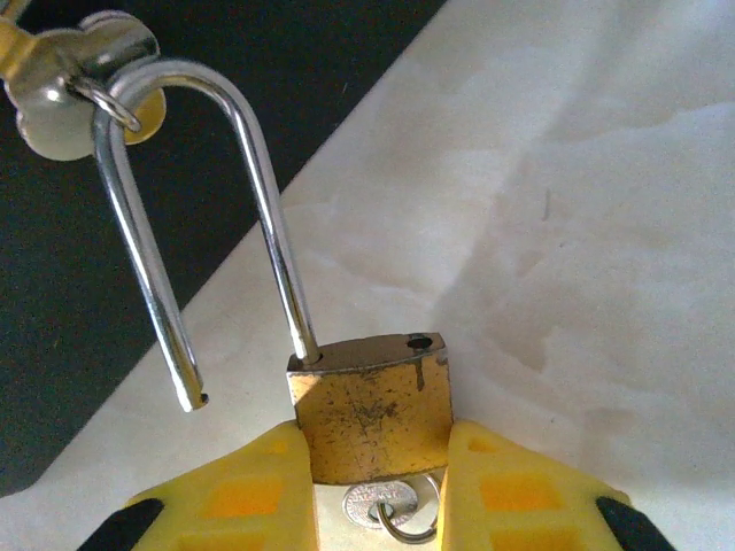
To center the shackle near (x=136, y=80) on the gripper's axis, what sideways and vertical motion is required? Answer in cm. Left: 3.6 cm / up: 7.0 cm.
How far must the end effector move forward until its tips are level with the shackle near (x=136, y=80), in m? 0.005 m.
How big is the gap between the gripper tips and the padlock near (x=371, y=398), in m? 0.016 m.
